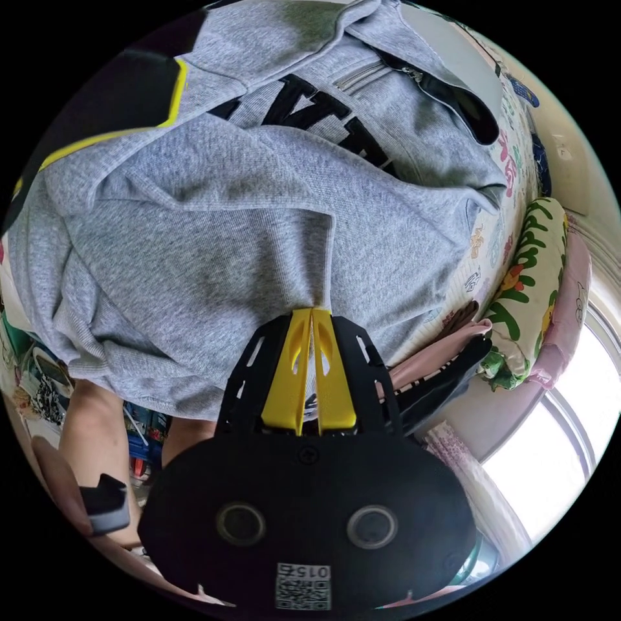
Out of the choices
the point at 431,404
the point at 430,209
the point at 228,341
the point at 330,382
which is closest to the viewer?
the point at 330,382

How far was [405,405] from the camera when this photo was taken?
32.7cm

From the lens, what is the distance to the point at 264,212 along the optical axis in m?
0.115

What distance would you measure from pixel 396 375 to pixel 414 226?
0.284m

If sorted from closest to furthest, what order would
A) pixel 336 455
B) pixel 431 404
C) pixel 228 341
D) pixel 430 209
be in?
pixel 336 455 < pixel 430 209 < pixel 228 341 < pixel 431 404

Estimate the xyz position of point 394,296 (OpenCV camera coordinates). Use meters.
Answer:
(0.110, -0.024, 0.226)

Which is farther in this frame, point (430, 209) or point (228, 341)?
point (228, 341)

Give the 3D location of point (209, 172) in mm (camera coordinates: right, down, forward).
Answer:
(-68, -93, 86)

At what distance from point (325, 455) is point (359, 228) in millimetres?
170

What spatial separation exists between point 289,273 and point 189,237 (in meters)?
0.085

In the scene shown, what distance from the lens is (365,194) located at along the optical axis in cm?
14.4

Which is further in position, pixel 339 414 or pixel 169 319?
pixel 169 319

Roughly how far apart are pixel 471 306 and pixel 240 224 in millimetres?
544

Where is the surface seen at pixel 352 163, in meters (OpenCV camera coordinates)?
(0.027, -0.102, 0.096)

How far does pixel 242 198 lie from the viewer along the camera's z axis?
3.63 inches

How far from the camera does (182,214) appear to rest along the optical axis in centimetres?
10.2

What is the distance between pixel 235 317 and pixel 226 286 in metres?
0.030

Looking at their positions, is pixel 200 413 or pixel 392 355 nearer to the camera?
pixel 200 413

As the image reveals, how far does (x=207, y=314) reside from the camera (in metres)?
0.140

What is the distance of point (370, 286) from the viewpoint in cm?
19.4

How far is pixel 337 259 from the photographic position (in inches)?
6.32

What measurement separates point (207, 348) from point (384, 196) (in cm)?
22.3

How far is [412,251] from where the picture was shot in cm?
20.0
